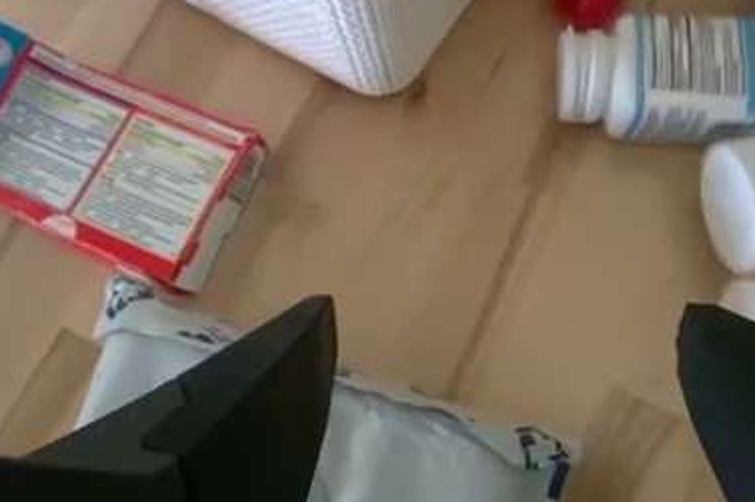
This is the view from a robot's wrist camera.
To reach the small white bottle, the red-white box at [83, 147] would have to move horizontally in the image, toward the right.
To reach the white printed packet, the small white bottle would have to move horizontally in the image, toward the left.
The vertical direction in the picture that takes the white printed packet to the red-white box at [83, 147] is up.
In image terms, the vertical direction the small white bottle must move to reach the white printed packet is down.
